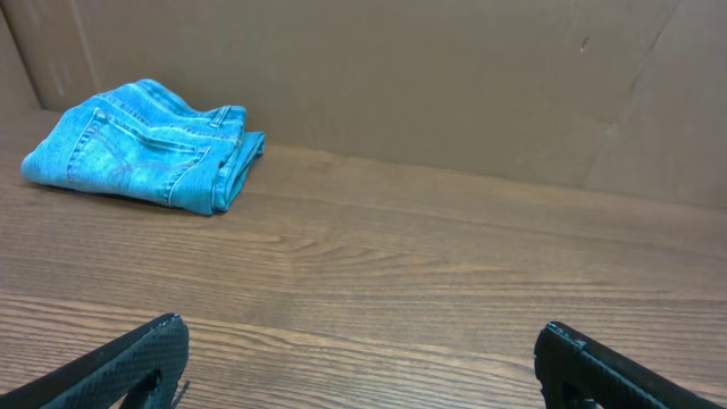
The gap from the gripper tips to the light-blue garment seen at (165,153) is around 43.5 cm.
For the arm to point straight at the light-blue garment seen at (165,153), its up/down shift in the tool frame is 6.8 cm down.
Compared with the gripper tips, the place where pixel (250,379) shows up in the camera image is lower.
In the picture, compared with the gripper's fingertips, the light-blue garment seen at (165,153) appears higher.
